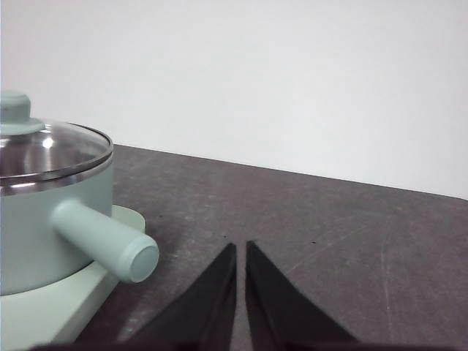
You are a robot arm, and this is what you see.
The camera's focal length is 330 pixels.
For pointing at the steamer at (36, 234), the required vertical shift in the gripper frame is down.
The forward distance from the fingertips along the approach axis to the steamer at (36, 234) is 10.2 cm.
